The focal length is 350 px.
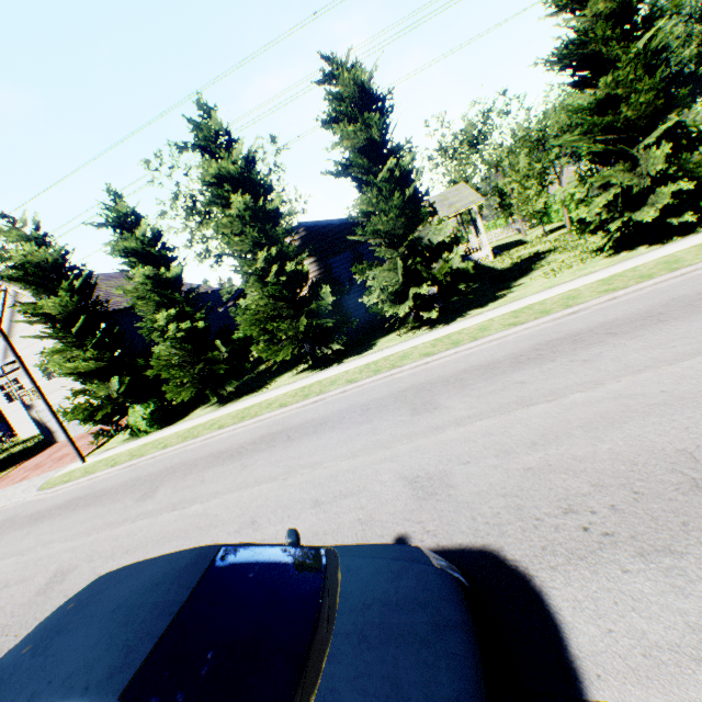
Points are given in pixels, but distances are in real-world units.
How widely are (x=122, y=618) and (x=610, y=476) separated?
4.99 m

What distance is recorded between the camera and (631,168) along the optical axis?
40.0 feet

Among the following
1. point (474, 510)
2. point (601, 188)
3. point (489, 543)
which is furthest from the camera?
point (601, 188)

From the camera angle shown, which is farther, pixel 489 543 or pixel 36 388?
pixel 36 388

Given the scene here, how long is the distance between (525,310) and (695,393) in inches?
266

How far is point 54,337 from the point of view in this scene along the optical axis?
669 inches

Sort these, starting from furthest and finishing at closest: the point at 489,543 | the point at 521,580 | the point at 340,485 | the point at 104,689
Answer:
the point at 340,485 → the point at 489,543 → the point at 521,580 → the point at 104,689

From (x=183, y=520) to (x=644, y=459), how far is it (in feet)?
26.6

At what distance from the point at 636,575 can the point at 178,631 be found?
371 centimetres

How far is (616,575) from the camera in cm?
309

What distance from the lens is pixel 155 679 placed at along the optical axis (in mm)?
2162

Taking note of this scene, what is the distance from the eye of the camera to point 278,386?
16172 millimetres

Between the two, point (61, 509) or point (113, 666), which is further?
point (61, 509)

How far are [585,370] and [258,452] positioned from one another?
25.6ft

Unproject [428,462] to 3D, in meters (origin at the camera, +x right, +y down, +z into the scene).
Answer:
(1.29, 1.85, 5.84)

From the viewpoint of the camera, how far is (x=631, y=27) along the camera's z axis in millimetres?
11211

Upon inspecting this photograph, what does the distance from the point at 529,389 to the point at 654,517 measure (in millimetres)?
3421

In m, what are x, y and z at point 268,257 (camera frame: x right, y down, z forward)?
(-3.47, -3.93, 14.72)

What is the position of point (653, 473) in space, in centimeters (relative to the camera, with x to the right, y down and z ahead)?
(336, 136, 390)

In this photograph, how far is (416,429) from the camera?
706 cm

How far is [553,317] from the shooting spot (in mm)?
9828

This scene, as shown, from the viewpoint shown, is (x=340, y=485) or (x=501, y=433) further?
(x=340, y=485)

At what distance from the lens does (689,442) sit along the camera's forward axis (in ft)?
13.4
